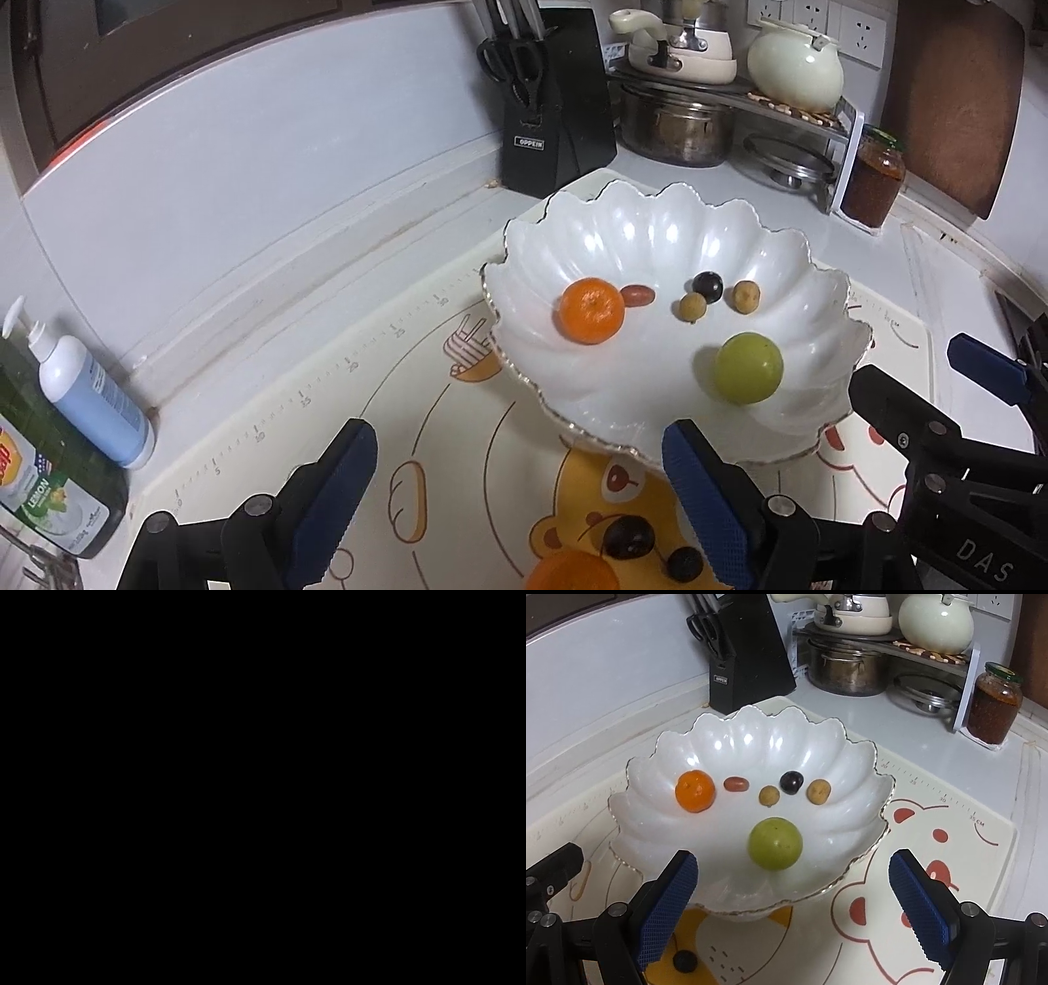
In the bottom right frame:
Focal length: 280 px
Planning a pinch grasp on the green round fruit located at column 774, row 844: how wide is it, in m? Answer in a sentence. A grasp on the green round fruit located at column 774, row 844 requires a jaw opening of about 0.050 metres.
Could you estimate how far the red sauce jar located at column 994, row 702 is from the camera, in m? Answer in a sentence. The red sauce jar located at column 994, row 702 sits 0.379 metres from the camera.
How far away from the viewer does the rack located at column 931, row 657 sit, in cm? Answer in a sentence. Relative to the camera, the rack located at column 931, row 657 sits at a depth of 41.0 centimetres.
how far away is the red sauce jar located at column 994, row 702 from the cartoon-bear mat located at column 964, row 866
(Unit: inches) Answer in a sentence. The vector from the cartoon-bear mat located at column 964, row 866 to the red sauce jar located at column 994, row 702 has a length of 12.4 inches.
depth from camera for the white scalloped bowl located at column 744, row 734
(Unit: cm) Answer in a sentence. The camera is separated from the white scalloped bowl located at column 744, row 734 by 36.4 centimetres.
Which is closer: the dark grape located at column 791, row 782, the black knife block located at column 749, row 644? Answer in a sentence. Between the dark grape located at column 791, row 782 and the black knife block located at column 749, row 644, the lens is nearest to the dark grape.
